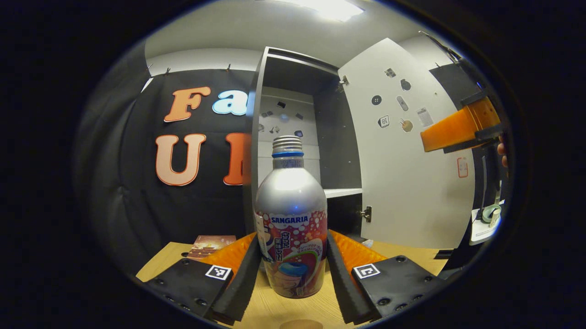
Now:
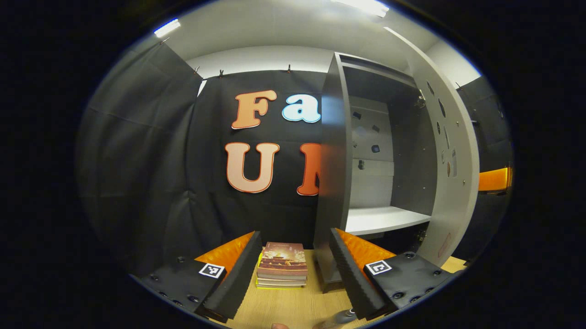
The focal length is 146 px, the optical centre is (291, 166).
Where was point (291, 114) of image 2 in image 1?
[221, 108]
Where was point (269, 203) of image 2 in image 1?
[196, 196]
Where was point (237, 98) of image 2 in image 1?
[174, 93]
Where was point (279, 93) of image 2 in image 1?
[214, 89]
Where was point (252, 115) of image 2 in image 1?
[184, 109]
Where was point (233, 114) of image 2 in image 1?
[168, 109]
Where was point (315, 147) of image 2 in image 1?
[241, 136]
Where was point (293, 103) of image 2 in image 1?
[224, 98]
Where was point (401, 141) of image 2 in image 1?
[324, 126]
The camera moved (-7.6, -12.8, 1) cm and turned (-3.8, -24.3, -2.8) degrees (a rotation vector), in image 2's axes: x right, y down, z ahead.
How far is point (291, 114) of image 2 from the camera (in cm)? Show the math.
Match in image 1: (221, 108)
Lens distortion: too large to triangulate
Estimated depth ≈ 87.3 cm
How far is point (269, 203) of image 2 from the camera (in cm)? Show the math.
Match in image 1: (196, 196)
Lens distortion: too large to triangulate
Estimated depth ≈ 81.1 cm
